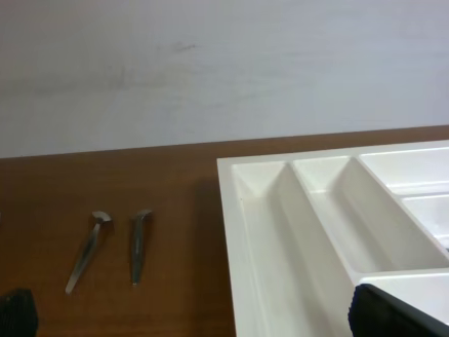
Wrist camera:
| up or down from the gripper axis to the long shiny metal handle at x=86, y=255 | down |
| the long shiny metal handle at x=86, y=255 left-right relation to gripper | left |
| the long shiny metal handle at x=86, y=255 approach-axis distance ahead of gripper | 8.9 inches |
